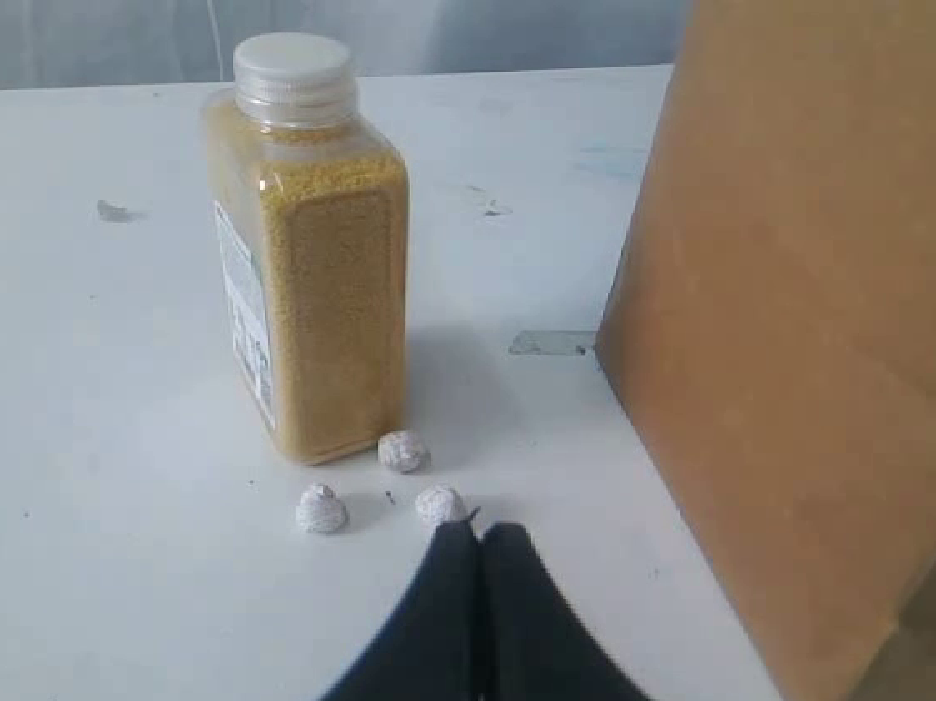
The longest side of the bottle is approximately 0.159 m.
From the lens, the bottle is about 0.272 m away.
